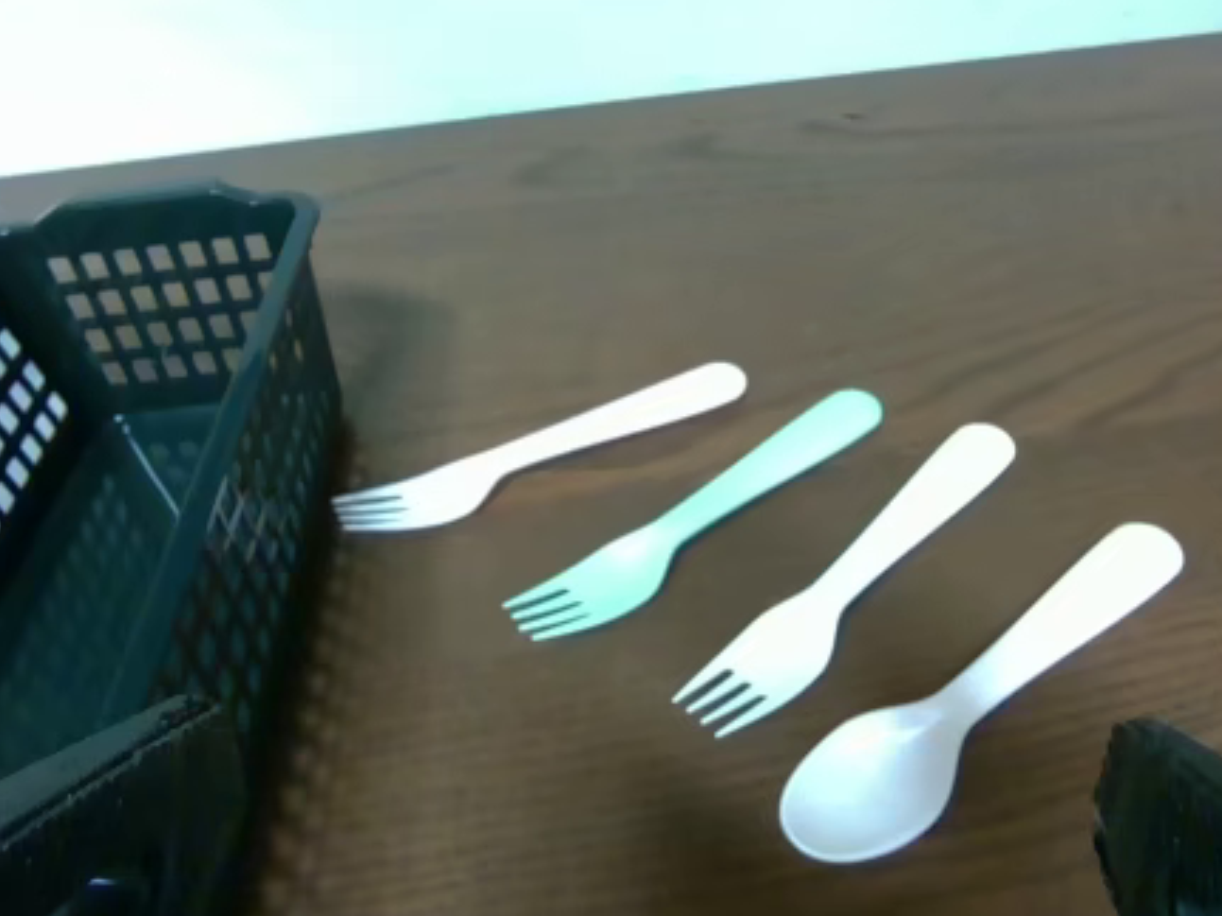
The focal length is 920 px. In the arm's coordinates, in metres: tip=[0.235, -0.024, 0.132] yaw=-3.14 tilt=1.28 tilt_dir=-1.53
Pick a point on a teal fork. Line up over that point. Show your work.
Teal fork: at (608, 585)
Spot straight below the gripper: below the image
Offset right in the image ~ -0.034 m
Offset up in the image ~ 0.144 m
Image right, in the arm's axes = (cos(yaw), sin(yaw)) = (cos(-3.14), sin(-3.14)) = (-1.000, -0.002)
Image up, in the arm's axes = (-sin(yaw), cos(yaw)) = (0.002, -1.000)
Move = offset right * image right + offset up * image up = -0.034 * (-1.000, -0.002) + 0.144 * (0.002, -1.000) = (0.034, -0.144) m
Target = tip + move = (0.235, -0.024) + (0.034, -0.144) = (0.269, -0.168) m
Distance to move = sqrt(0.034**2 + (-0.144)**2) = 0.148 m
Lined up before moving (within 0.02 m)? 0.148 >= 0.02, so no
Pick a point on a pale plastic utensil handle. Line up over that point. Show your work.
Pale plastic utensil handle: at (973, 452)
Spot straight below the gripper: below the image
Offset right in the image ~ 0.094 m
Offset up in the image ~ 0.197 m
Image right, in the arm's axes = (cos(yaw), sin(yaw)) = (cos(-3.14), sin(-3.14)) = (-1.000, -0.002)
Image up, in the arm's axes = (-sin(yaw), cos(yaw)) = (0.002, -1.000)
Move = offset right * image right + offset up * image up = 0.094 * (-1.000, -0.002) + 0.197 * (0.002, -1.000) = (-0.094, -0.197) m
Target = tip + move = (0.235, -0.024) + (-0.094, -0.197) = (0.141, -0.221) m
Distance to move = sqrt((-0.094)**2 + (-0.197)**2) = 0.218 m
Lined up before moving (within 0.02 m)? 0.218 >= 0.02, so no
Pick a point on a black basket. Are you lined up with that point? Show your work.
Black basket: at (49, 472)
Spot straight below the gripper: below the image
Offset right in the image ~ -0.242 m
Offset up in the image ~ 0.196 m
Image right, in the arm's axes = (cos(yaw), sin(yaw)) = (cos(-3.14), sin(-3.14)) = (-1.000, -0.002)
Image up, in the arm's axes = (-sin(yaw), cos(yaw)) = (0.002, -1.000)
Move = offset right * image right + offset up * image up = -0.242 * (-1.000, -0.002) + 0.196 * (0.002, -1.000) = (0.242, -0.196) m
Target = tip + move = (0.235, -0.024) + (0.242, -0.196) = (0.477, -0.220) m
Distance to move = sqrt(0.242**2 + (-0.196)**2) = 0.311 m
Lined up (within 0.02 m)? 0.311 >= 0.02, so no
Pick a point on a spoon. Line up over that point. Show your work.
Spoon: at (869, 789)
Spot straight below the gripper: below the image
Offset right in the image ~ 0.038 m
Offset up in the image ~ 0.072 m
Image right, in the arm's axes = (cos(yaw), sin(yaw)) = (cos(-3.14), sin(-3.14)) = (-1.000, -0.002)
Image up, in the arm's axes = (-sin(yaw), cos(yaw)) = (0.002, -1.000)
Move = offset right * image right + offset up * image up = 0.038 * (-1.000, -0.002) + 0.072 * (0.002, -1.000) = (-0.038, -0.072) m
Target = tip + move = (0.235, -0.024) + (-0.038, -0.072) = (0.197, -0.096) m
Distance to move = sqrt((-0.038)**2 + (-0.072)**2) = 0.081 m
Lined up before moving (within 0.02 m)? 0.081 >= 0.02, so no
